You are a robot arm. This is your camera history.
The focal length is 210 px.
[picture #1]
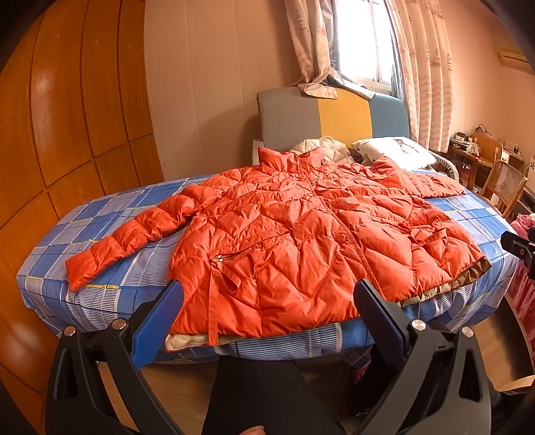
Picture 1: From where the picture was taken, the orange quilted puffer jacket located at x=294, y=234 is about 0.322 m away.
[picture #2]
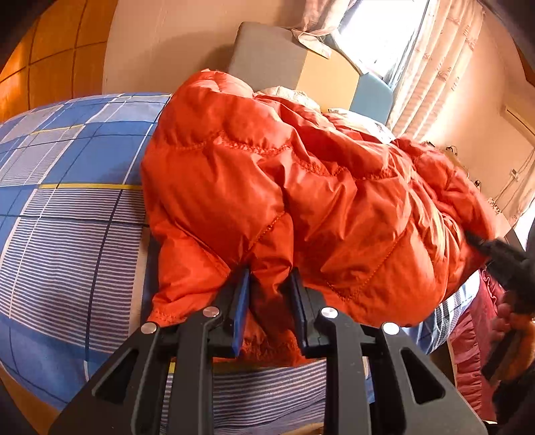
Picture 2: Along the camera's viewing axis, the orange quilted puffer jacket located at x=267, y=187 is 0.110 m out.
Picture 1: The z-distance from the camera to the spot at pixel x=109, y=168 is 0.967 m.
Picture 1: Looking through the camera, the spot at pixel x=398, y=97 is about 1.168 m away.
